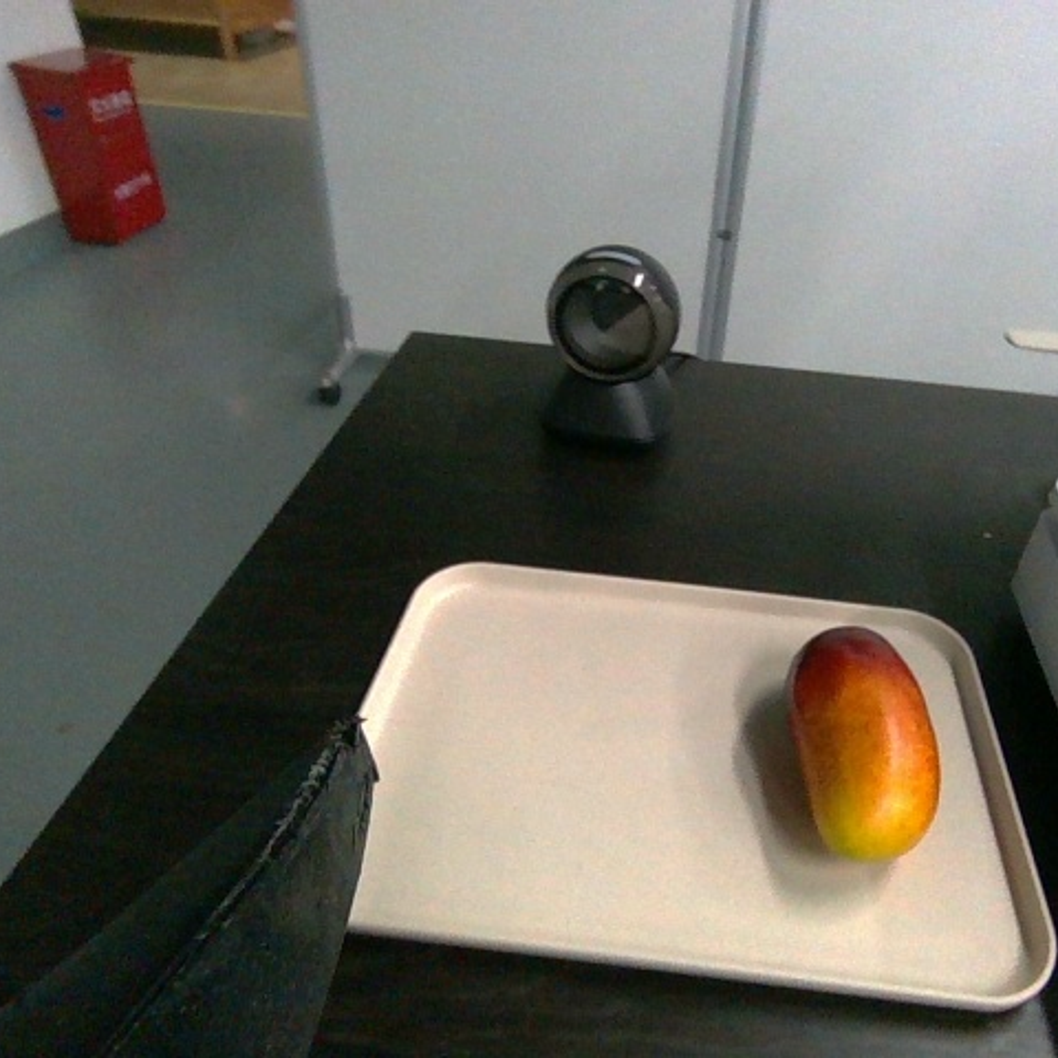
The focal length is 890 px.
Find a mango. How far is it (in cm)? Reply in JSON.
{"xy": [858, 715], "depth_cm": 37.9}
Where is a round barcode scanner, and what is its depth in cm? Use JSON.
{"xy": [613, 298], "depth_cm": 60.0}
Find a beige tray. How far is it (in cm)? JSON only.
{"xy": [589, 792], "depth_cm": 40.5}
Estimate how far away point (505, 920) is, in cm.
35.3
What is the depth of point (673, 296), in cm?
60.8
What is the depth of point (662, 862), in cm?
37.9
